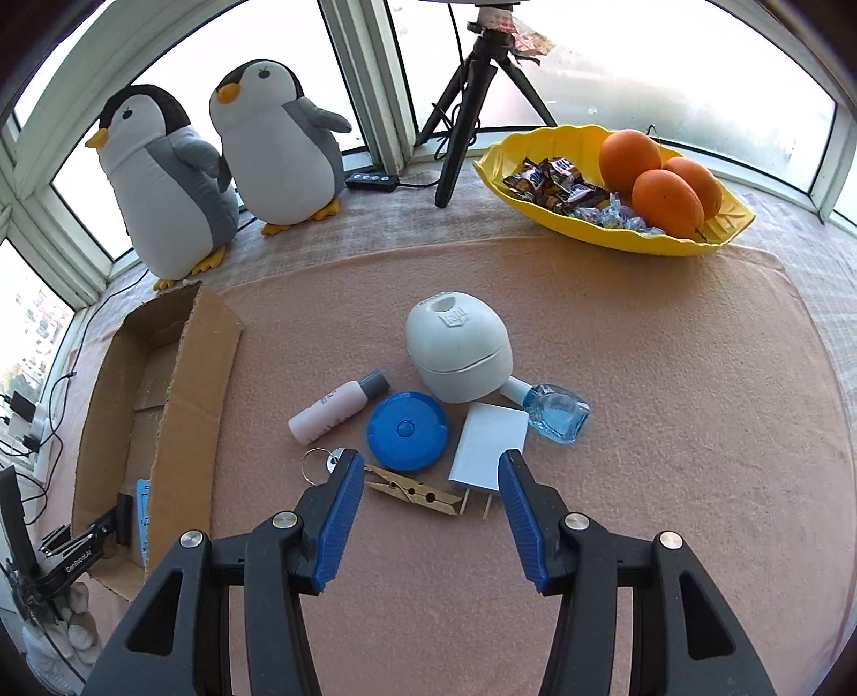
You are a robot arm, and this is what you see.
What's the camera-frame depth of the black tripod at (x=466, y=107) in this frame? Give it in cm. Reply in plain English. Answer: The depth of the black tripod at (x=466, y=107) is 22.9 centimetres.
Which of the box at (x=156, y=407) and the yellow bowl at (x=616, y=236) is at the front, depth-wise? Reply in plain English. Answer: Of the yellow bowl at (x=616, y=236) and the box at (x=156, y=407), the one nearer the lens is the yellow bowl.
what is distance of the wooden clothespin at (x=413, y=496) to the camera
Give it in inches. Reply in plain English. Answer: The distance between the lens and the wooden clothespin at (x=413, y=496) is 6.8 inches.
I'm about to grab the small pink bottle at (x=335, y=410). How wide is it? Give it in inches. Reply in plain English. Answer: In reality, the small pink bottle at (x=335, y=410) is 0.8 inches wide.
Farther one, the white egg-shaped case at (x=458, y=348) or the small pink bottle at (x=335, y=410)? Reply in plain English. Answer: Between the small pink bottle at (x=335, y=410) and the white egg-shaped case at (x=458, y=348), the one that lies farther from the camera is the small pink bottle.
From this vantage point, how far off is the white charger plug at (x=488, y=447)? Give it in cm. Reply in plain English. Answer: The white charger plug at (x=488, y=447) appears at a camera distance of 16.7 centimetres.
